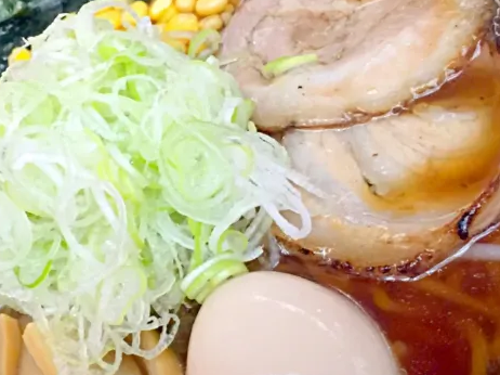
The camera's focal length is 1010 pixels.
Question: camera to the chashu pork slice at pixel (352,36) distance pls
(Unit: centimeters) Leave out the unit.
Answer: 25.4

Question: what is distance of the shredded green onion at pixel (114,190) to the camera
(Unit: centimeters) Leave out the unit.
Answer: 23.3

